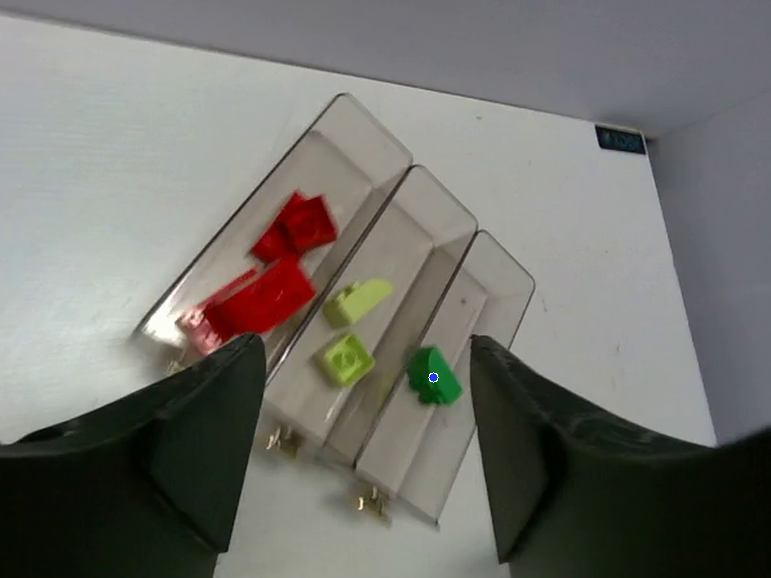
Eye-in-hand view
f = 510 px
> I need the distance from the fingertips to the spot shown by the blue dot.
26.5 cm
